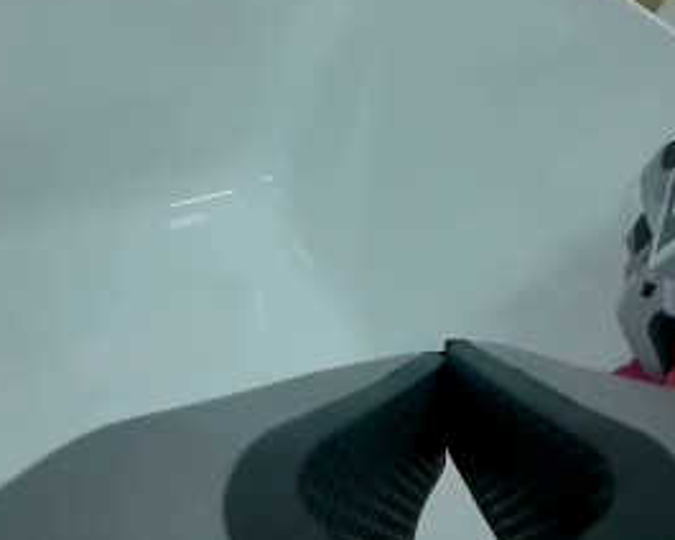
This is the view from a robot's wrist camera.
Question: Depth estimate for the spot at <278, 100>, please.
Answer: 46.4 cm, roughly.

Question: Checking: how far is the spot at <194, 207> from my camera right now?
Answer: I'd estimate 49.8 cm.

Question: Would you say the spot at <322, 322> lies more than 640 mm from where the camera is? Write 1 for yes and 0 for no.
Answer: 0

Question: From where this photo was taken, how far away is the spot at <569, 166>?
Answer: The spot at <569, 166> sits about 27.4 cm away.

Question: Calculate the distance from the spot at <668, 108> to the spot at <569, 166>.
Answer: My estimate is 9.6 cm.

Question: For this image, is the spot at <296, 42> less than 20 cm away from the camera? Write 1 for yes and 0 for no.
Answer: 0

